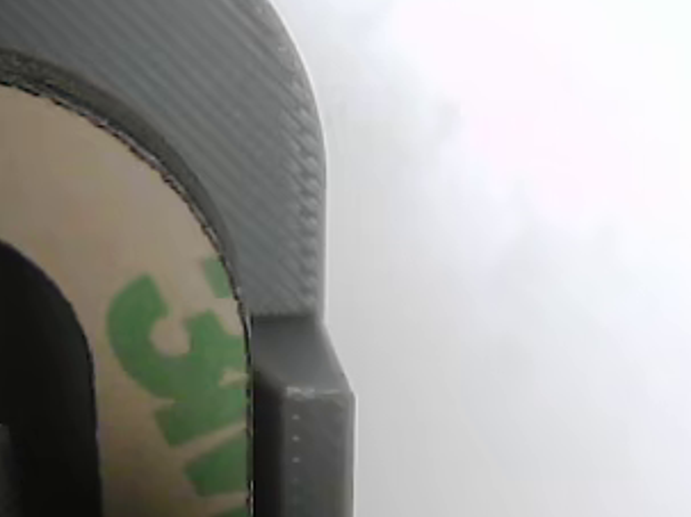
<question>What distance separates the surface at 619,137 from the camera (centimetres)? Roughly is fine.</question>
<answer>21 centimetres, roughly.</answer>
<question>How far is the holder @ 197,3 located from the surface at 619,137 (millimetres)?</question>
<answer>80 millimetres</answer>
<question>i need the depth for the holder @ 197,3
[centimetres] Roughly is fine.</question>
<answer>Looks like 14 centimetres.</answer>
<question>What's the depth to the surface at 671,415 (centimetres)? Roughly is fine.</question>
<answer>22 centimetres.</answer>
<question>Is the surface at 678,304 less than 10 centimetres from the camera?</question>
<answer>no</answer>
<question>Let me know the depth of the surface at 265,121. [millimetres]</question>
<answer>147 millimetres or so.</answer>
